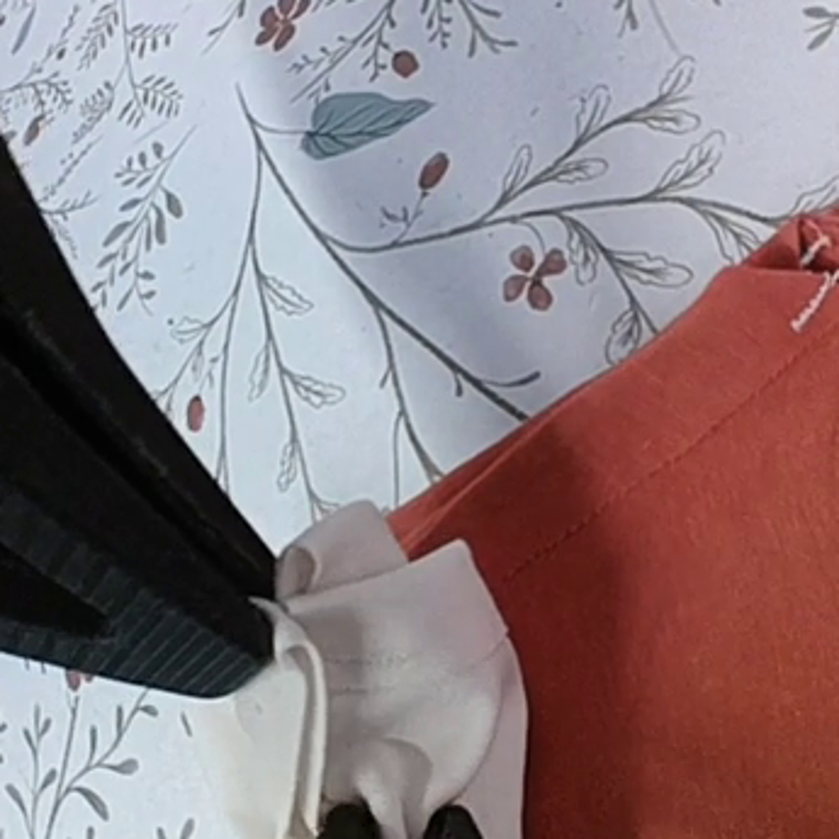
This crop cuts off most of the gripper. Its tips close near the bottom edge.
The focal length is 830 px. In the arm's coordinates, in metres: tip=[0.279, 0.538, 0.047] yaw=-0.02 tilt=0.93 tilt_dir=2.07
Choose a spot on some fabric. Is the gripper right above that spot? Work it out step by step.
Fabric: pixel (390, 708)
Where the gripper would land: (504, 803)
Gap right in the picture: about 0.004 m
Gap up in the picture: about 0.016 m
Picture right, in the arm's axes = (cos(yaw), sin(yaw)) = (cos(-0.02), sin(-0.02)) = (1.000, -0.020)
Picture up, in the arm's axes = (-sin(yaw), cos(yaw)) = (0.020, 1.000)
Move = gap right * picture right + gap up * picture up = 0.004 * (1.000, -0.020) + 0.016 * (0.020, 1.000) = (0.004, 0.016) m
Target = tip + move = (0.279, 0.538) + (0.004, 0.016) = (0.283, 0.554) m
Distance to move = sqrt(0.004^2 + 0.016^2) = 0.016 m
Lined up (within 0.02 m)? 0.016 < 0.02, so yes
